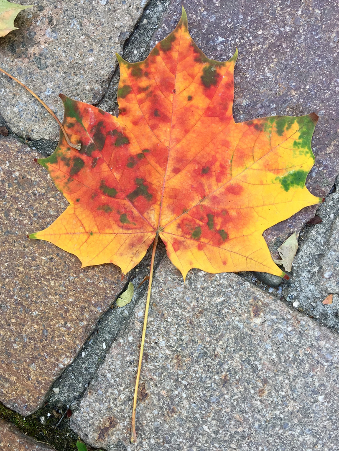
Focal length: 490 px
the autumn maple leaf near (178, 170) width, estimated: 15.6 centimeters.
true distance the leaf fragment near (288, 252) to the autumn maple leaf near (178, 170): 8.0 centimeters.
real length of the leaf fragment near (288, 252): 2.3 centimeters.
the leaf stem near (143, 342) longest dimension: 11.5 centimeters.
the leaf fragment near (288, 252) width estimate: 1.1 centimeters.
